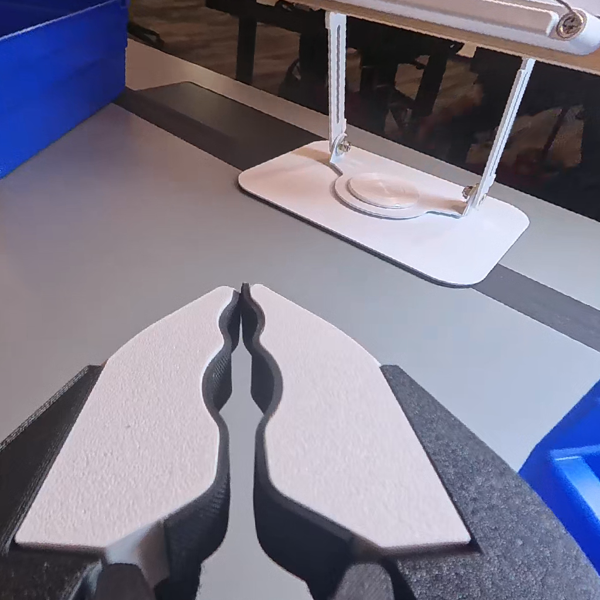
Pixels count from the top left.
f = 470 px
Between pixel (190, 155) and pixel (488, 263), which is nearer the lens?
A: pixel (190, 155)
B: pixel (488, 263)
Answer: B
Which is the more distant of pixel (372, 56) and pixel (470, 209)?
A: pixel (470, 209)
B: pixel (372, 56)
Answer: B
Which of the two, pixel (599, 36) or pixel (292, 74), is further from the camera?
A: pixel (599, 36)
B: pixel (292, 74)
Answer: B
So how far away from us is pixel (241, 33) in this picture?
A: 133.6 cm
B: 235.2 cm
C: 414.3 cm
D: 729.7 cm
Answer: B
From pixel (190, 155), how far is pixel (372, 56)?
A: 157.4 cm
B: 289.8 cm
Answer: A
